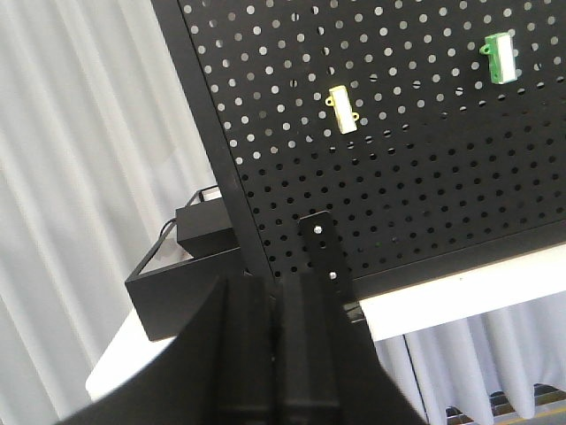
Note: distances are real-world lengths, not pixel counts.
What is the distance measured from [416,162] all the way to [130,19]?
3.099 ft

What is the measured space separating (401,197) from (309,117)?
106 millimetres

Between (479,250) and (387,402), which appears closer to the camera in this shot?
(387,402)

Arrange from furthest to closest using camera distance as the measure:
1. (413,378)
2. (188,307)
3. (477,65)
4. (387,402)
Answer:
(413,378), (188,307), (477,65), (387,402)

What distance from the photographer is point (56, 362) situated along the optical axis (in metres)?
1.244

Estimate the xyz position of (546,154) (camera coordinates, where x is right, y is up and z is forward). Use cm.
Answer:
(23.1, 3.3, 37.3)

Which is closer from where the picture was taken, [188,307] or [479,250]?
[479,250]

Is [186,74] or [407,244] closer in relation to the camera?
[186,74]

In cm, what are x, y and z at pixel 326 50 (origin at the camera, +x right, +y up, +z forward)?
(4.3, 11.4, 35.3)

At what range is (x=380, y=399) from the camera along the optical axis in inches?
2.65

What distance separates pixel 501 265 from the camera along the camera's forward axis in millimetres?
400

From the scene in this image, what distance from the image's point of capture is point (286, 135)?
37.0cm

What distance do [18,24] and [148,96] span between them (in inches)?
13.01

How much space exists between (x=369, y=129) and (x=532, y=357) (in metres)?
1.193

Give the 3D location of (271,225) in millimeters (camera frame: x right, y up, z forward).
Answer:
(-2, -29, 390)

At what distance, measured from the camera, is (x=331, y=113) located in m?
0.366

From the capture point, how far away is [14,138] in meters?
1.120

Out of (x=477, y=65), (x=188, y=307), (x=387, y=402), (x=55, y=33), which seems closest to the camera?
(x=387, y=402)

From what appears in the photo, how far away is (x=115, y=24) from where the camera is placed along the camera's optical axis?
1071mm

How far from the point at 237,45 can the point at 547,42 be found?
247mm

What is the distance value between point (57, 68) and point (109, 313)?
0.670m

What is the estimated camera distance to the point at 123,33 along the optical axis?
1.084 m

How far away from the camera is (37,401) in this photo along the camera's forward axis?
1268 mm
